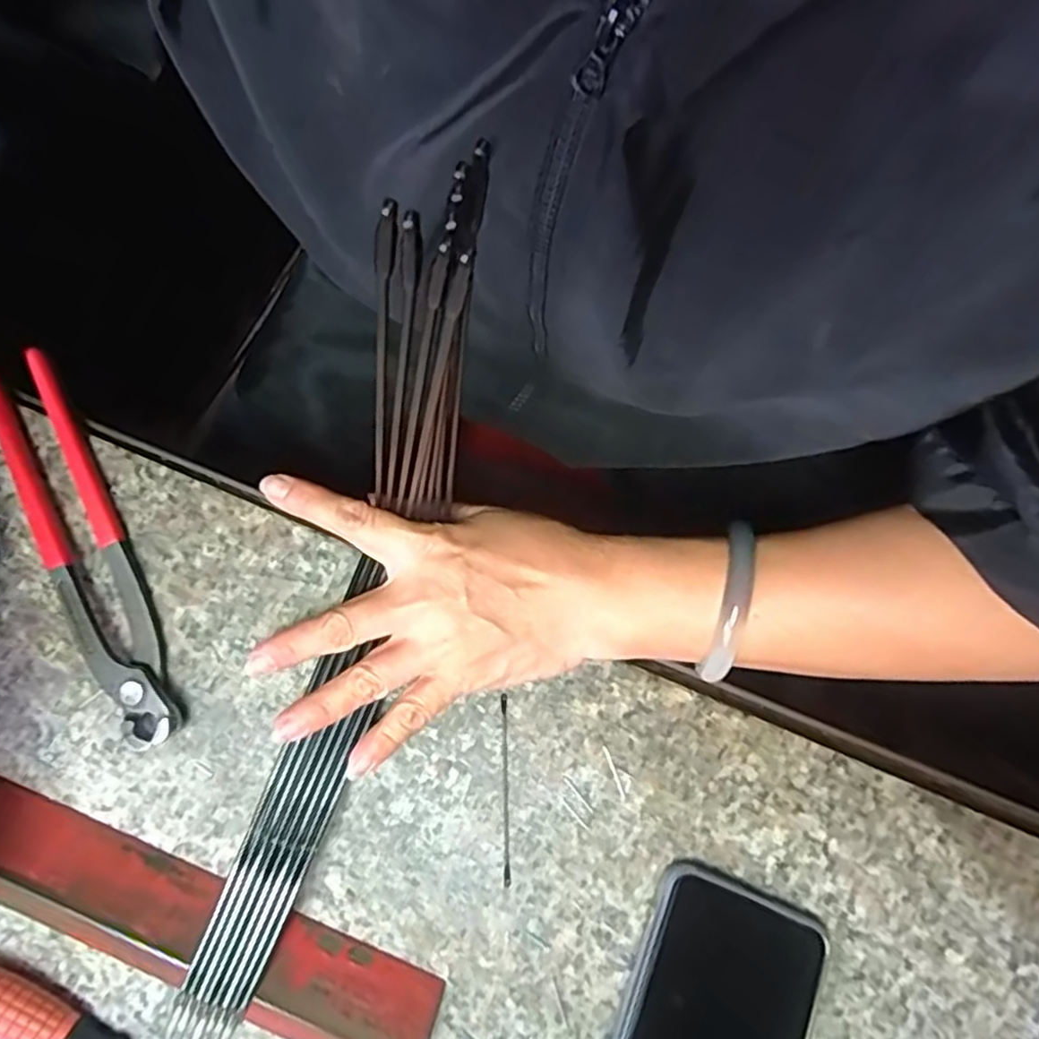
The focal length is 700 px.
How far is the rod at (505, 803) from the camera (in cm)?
32.0
